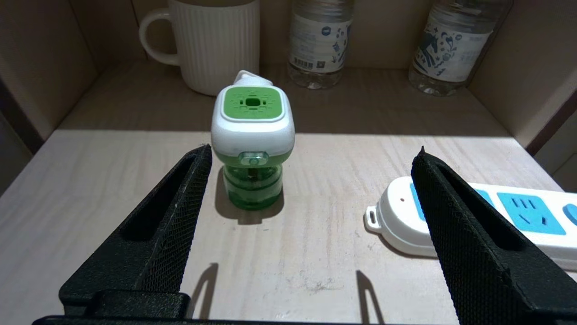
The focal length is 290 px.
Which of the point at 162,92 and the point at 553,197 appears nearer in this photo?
the point at 553,197

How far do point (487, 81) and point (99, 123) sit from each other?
1.408 ft

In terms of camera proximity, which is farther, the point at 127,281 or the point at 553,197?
the point at 553,197

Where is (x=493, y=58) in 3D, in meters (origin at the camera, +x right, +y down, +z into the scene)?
(0.237, -0.125, 0.335)

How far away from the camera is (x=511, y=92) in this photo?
312 millimetres

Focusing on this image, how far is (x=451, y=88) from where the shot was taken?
0.351m

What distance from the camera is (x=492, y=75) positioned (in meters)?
0.336

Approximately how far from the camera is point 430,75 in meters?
0.348

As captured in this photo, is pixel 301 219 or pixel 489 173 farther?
pixel 489 173

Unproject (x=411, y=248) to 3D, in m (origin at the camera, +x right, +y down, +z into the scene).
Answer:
(0.083, 0.055, 0.196)

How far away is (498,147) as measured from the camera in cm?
29.6

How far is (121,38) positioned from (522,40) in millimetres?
448

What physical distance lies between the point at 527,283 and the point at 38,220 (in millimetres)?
268

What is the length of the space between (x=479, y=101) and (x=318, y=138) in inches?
8.82

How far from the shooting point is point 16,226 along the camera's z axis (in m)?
0.199

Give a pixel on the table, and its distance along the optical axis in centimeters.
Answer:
[293, 266], 19.3 centimeters

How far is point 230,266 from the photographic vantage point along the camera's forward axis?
0.189 metres

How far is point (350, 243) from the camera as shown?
207 mm
